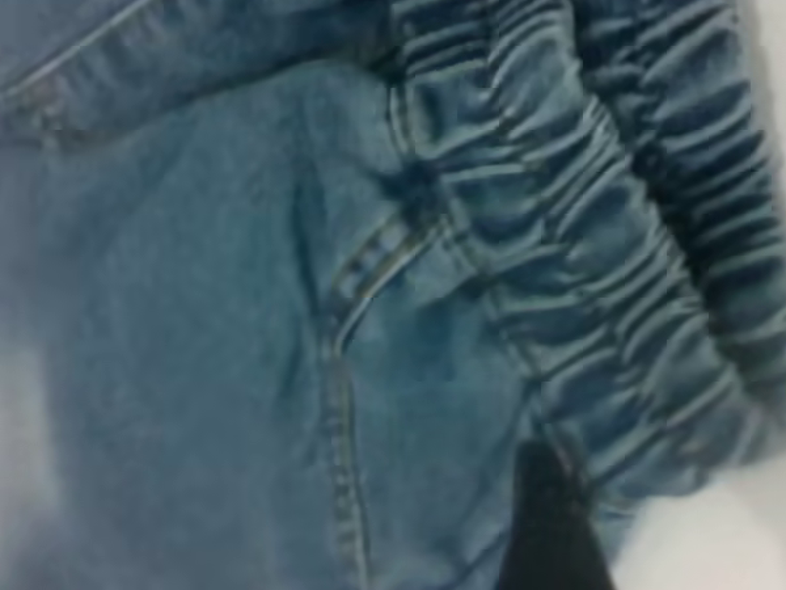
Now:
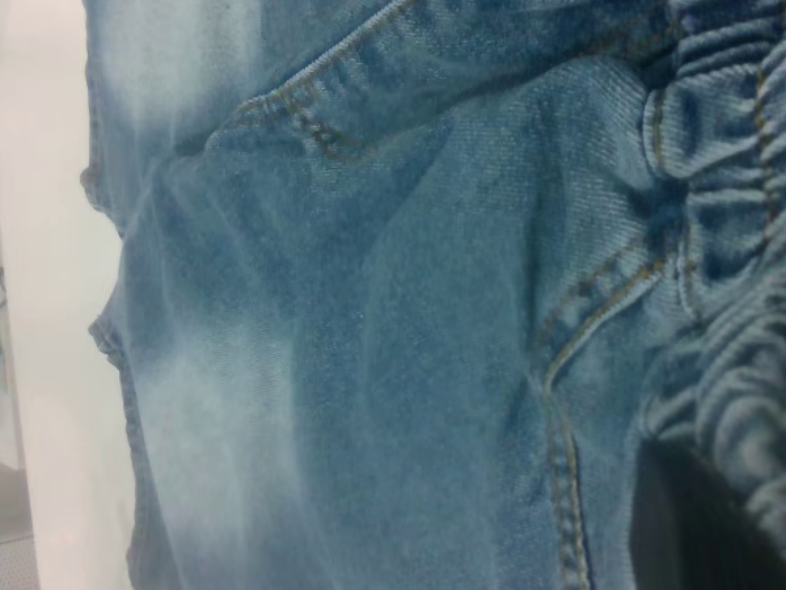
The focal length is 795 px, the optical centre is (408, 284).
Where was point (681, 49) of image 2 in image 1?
[407, 50]
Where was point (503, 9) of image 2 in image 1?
[250, 10]
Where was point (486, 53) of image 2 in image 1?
[237, 52]
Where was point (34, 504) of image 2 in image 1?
out of view
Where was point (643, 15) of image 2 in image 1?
[372, 20]
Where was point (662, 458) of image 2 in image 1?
on the gripper
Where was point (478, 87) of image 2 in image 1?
[232, 84]
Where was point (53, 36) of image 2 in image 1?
out of view
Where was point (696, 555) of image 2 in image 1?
on the gripper
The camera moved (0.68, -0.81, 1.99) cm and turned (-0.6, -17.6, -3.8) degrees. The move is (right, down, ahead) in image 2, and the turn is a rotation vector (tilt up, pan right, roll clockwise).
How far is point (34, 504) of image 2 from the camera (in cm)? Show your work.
Same point in image 1: out of view, so can't triangulate
Depth by eye ≈ 81.4 cm
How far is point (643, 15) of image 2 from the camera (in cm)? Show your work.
Same point in image 1: (372, 20)
Lens distortion: small
Corrected for the turn = (372, 20) rotated by (0.6, 17.6, 3.8) degrees = (640, 7)
Parallax in y = 7 − 15 = -8 px, too small to triangulate
Depth by eye ≈ 18.3 cm
